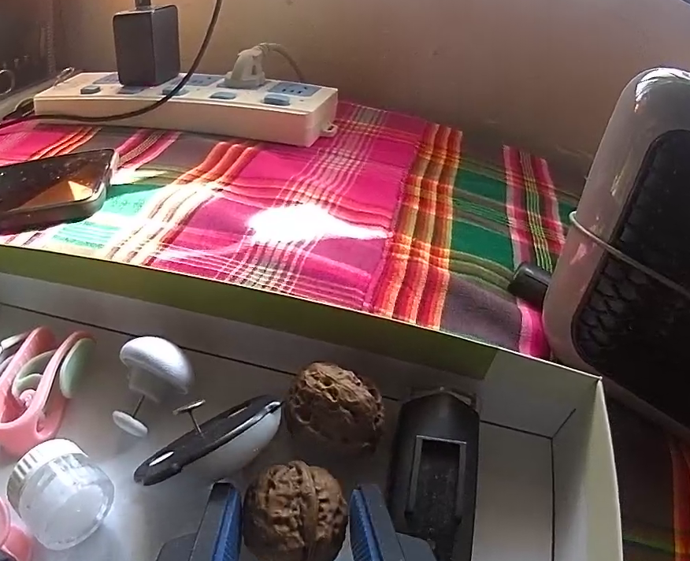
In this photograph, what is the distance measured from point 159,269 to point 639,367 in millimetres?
175

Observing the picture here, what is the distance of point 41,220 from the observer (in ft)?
0.735

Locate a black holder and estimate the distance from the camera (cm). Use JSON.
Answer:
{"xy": [437, 471], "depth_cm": 12.0}

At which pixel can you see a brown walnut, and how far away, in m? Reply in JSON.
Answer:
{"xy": [295, 518], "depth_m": 0.104}

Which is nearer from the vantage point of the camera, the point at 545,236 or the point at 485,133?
the point at 545,236

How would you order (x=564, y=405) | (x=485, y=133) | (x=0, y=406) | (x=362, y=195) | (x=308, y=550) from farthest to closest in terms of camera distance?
(x=485, y=133) > (x=362, y=195) > (x=564, y=405) > (x=0, y=406) > (x=308, y=550)

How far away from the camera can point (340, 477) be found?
13.7 cm

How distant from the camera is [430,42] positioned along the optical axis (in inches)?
15.77

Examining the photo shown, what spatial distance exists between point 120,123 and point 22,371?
0.268 metres

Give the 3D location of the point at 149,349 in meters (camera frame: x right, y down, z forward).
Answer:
(-0.058, 0.019, 0.136)

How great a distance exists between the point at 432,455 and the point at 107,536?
0.313 ft

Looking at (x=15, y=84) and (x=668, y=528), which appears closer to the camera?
(x=668, y=528)

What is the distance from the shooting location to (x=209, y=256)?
217mm

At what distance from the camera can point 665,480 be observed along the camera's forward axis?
15.3cm

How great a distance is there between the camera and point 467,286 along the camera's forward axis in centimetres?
22.2

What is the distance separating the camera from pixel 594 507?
115 mm

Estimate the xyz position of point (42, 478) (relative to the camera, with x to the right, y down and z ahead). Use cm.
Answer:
(-7.6, 4.7, 9.7)

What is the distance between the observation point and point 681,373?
0.149 metres

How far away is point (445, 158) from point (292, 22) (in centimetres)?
21.7
